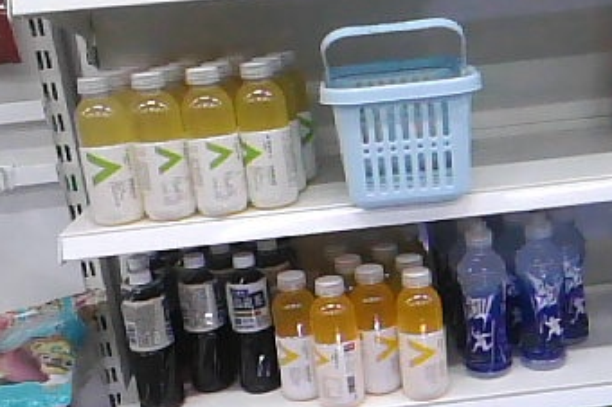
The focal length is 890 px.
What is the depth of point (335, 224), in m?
1.132
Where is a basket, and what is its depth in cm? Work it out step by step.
Location: (402, 112)
Opposite edges: (335, 118), (469, 106)
Apparent size = √((469 − 335)² + (118 − 106)²) = 135 px
Physical size ≈ 16.3 cm
Depth = focal length × physical size ÷ apparent size = 890 × 16.3 ÷ 135 = 107.5 cm
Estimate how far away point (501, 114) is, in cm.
147.1
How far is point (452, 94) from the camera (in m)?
1.056
